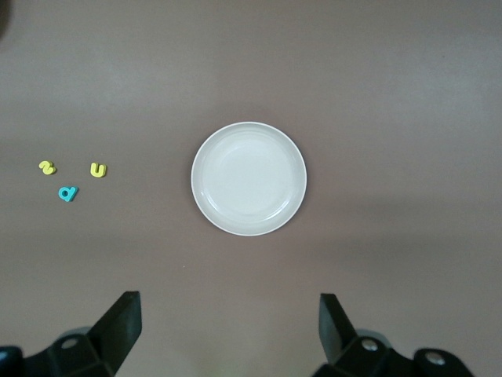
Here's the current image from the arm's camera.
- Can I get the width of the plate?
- 7.8 inches
